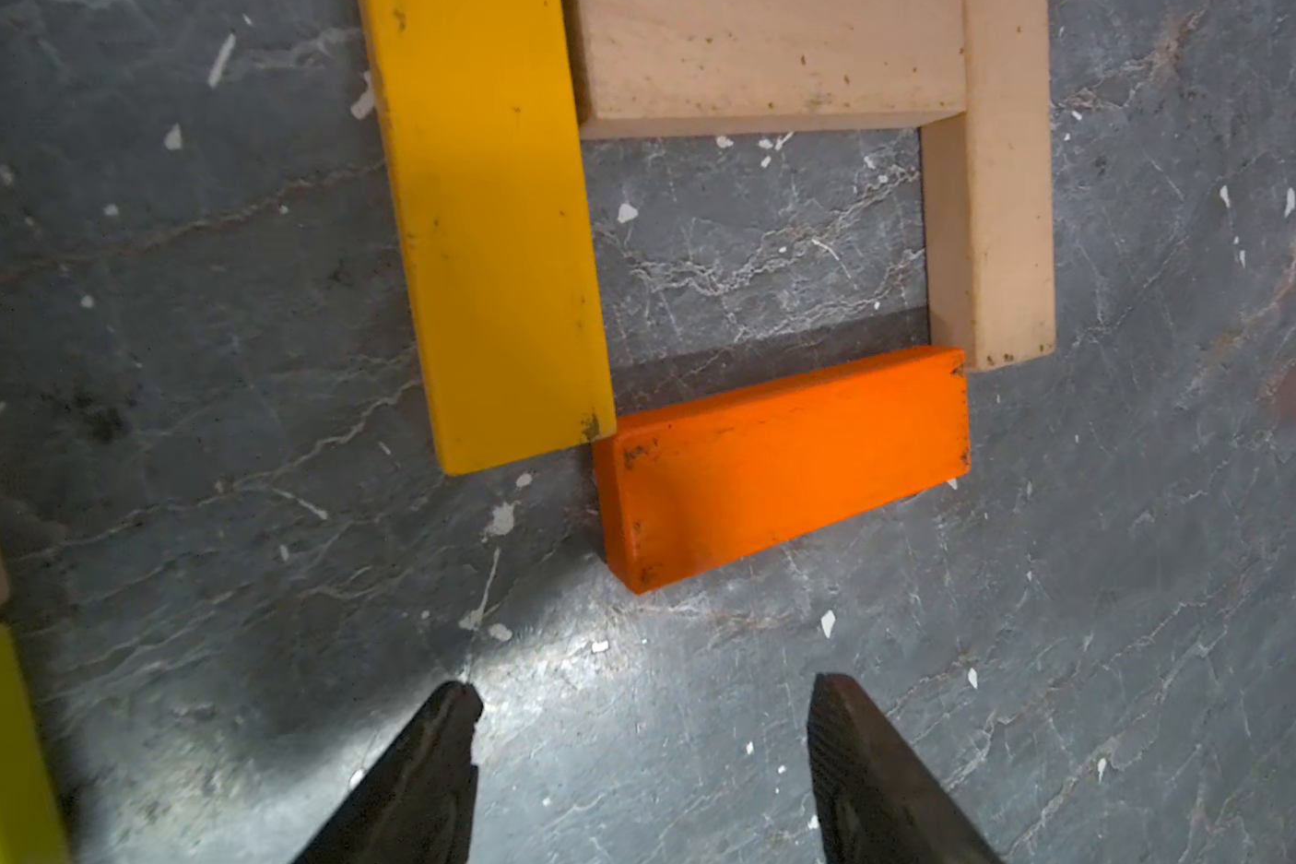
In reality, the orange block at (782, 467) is 31 mm wide.
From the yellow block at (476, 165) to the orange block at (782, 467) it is 77 mm.
